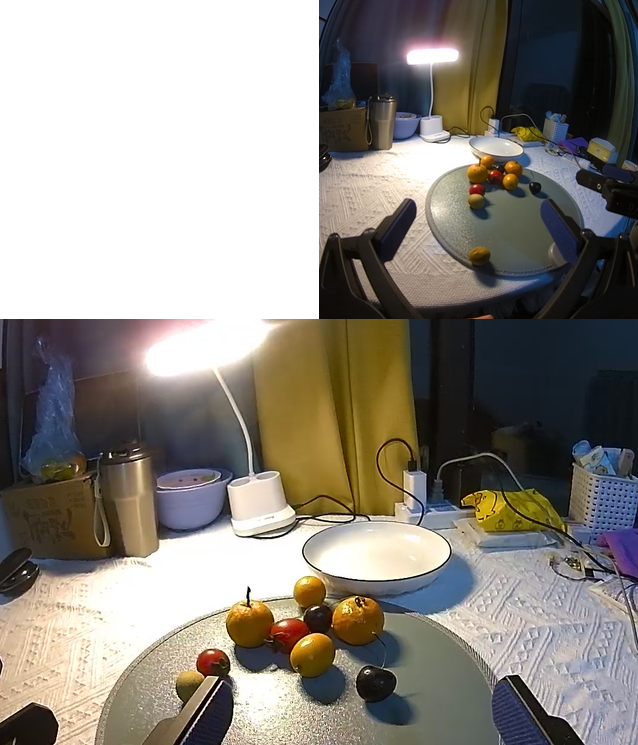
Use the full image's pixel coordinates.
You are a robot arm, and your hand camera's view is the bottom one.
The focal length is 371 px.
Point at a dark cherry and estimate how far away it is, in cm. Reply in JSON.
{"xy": [375, 683], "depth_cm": 25.1}
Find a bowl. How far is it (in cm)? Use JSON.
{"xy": [377, 557], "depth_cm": 47.0}
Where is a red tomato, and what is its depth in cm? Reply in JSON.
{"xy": [213, 663], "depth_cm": 26.2}
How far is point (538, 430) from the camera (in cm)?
61.1
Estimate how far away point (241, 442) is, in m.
0.552
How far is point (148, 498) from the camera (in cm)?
45.5
